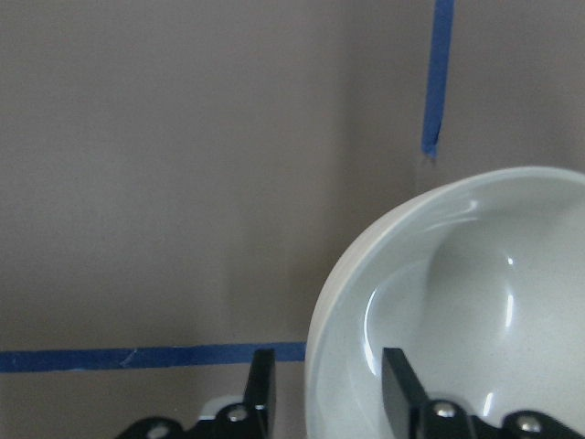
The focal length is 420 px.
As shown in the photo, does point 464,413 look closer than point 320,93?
Yes

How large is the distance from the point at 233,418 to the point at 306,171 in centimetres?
13.5

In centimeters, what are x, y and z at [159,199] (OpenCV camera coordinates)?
(-6.7, -0.9, 20.8)

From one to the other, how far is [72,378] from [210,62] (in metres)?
0.170

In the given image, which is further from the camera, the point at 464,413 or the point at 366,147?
the point at 366,147

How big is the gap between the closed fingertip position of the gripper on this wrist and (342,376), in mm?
46

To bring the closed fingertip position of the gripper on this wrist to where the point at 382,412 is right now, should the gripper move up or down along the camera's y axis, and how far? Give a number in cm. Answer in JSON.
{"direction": "down", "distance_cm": 3.7}

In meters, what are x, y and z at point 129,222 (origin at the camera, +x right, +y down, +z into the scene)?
(-0.082, 0.002, 0.207)

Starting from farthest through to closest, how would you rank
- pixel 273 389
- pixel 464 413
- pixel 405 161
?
pixel 405 161
pixel 273 389
pixel 464 413

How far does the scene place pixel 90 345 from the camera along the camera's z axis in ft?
0.690

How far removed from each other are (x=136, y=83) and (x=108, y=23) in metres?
0.029

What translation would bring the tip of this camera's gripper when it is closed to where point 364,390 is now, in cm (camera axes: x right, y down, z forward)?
(2.1, 2.6, 4.7)

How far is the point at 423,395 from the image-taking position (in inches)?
4.81

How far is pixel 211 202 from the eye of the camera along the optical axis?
0.696 feet

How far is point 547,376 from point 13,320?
0.872 ft

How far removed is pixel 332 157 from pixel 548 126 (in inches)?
5.11

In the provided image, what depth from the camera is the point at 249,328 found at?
22.3 centimetres

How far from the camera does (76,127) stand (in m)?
0.198

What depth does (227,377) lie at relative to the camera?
22.4cm

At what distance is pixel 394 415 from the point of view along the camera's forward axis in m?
0.137

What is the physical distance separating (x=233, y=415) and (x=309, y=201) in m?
0.128

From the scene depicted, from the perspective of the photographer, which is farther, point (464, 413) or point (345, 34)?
point (345, 34)

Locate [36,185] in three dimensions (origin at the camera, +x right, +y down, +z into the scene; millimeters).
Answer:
(-122, -16, 198)

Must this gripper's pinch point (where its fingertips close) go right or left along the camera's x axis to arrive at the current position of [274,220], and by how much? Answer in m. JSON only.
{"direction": "left", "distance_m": 0.023}

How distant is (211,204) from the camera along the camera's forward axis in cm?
21.2

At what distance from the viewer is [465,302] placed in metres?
0.222

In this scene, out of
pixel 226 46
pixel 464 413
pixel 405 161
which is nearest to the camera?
pixel 464 413
